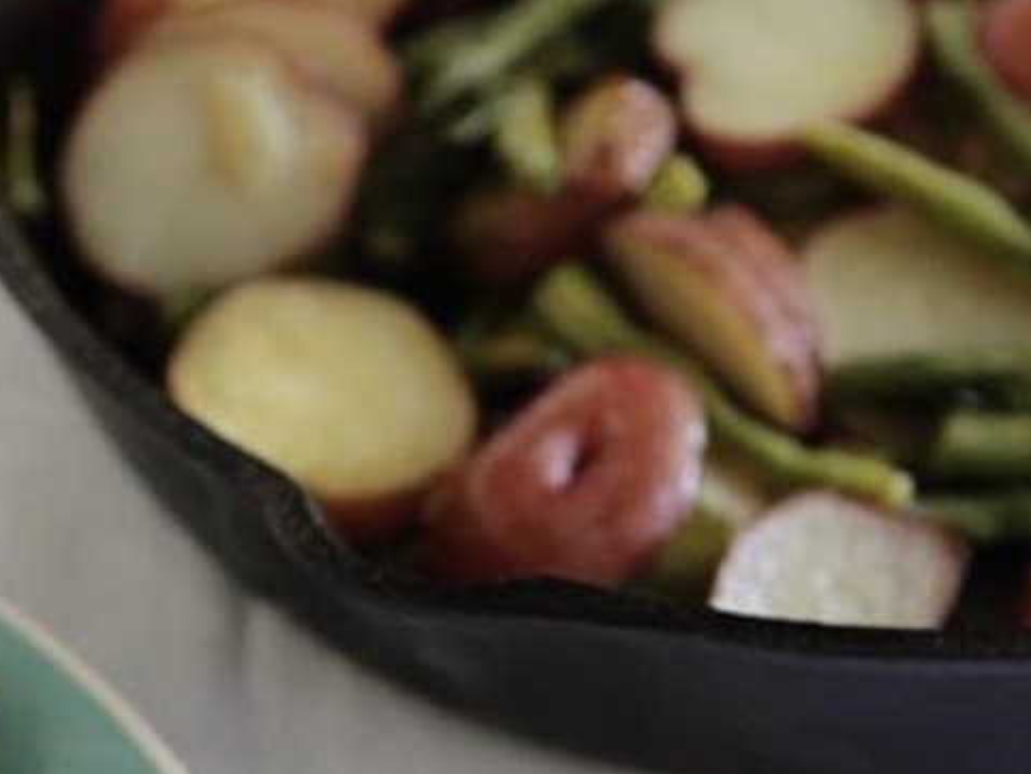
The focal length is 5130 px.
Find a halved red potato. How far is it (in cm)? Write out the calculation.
Position in the image: (208, 165)
Opposite edges: (60, 199), (364, 133)
Span in pixels = sqrt((364 - 60)**2 + (199 - 133)**2) = 311 px
Real span ~ 4.5 cm
Depth = focal length * real span / span in pixels = 5130 * 4.5 / 311 = 74.2 cm
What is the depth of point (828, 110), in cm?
73.8
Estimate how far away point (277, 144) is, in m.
0.732
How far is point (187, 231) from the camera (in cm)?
73.5
